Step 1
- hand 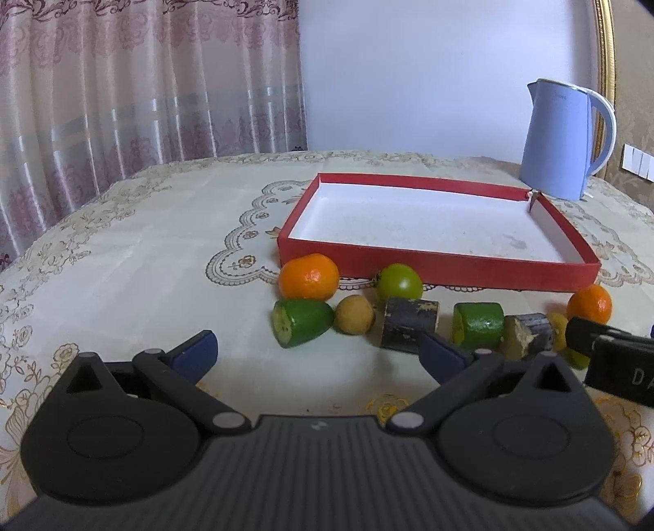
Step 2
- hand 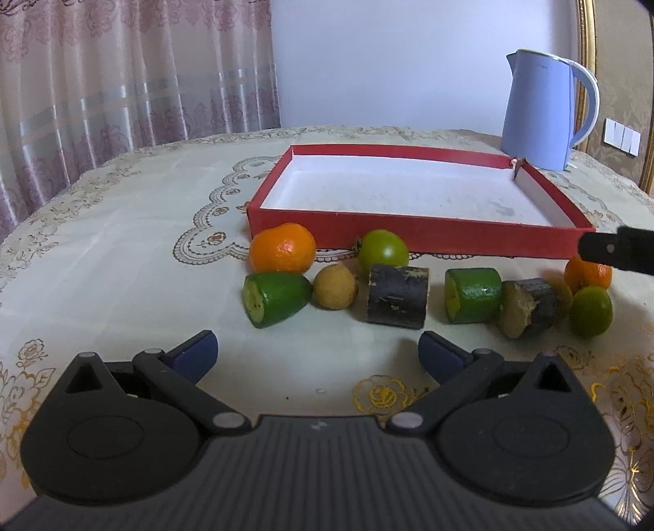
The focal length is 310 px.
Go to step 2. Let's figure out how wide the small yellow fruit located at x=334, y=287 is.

0.025 m

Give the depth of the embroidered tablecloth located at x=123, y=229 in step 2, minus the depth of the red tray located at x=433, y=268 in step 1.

0.051 m

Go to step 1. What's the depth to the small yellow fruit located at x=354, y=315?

0.191 m

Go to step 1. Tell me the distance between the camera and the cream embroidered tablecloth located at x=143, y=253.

0.303 m

